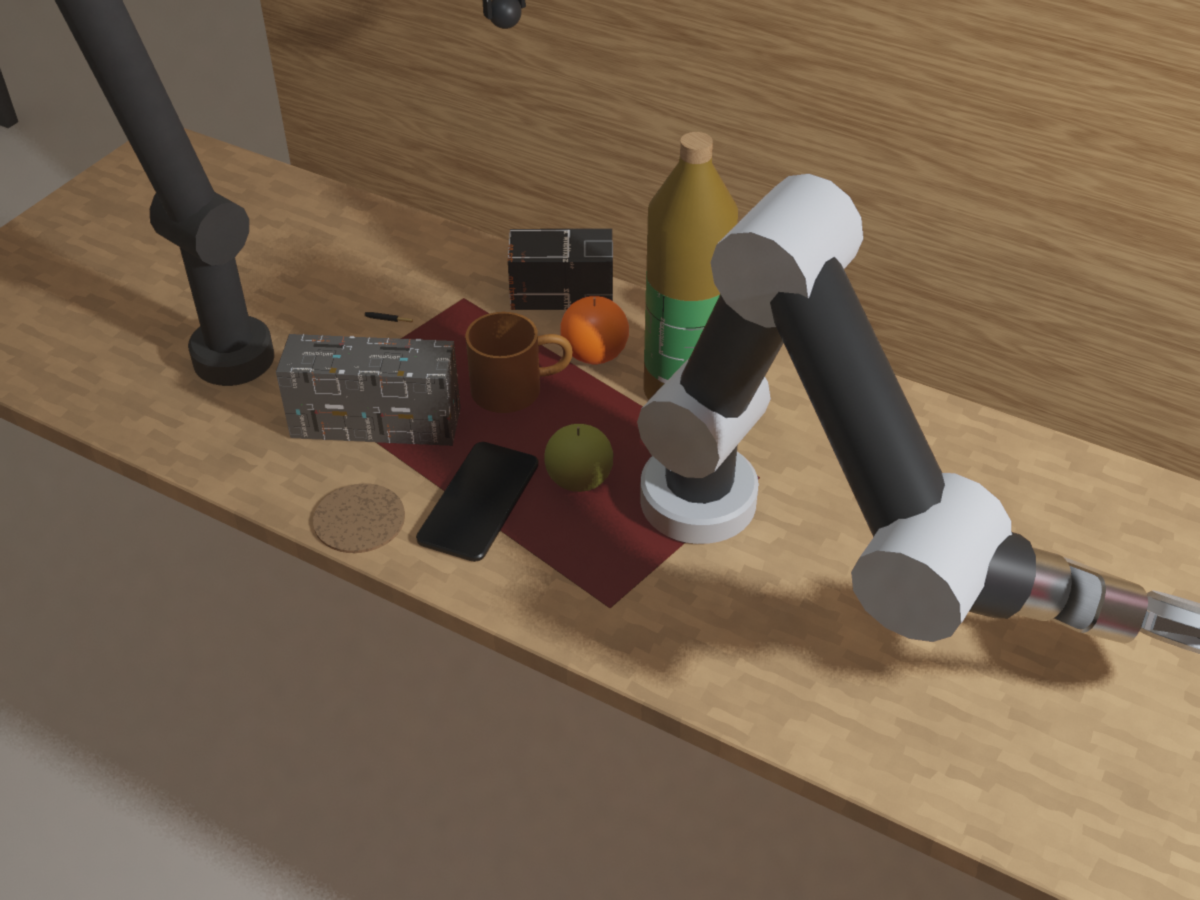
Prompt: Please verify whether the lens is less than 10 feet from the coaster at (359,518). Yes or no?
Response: Yes.

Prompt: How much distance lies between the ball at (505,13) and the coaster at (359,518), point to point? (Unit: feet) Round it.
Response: 2 feet.

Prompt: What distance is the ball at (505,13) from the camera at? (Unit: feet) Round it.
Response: 5 feet.

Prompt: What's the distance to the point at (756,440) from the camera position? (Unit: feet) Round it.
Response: 5 feet.

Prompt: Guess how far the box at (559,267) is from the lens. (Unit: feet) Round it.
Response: 5 feet.

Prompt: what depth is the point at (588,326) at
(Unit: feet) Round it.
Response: 5 feet.

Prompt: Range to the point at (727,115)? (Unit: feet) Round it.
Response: 6 feet.

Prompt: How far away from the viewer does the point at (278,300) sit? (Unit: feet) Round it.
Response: 5 feet.

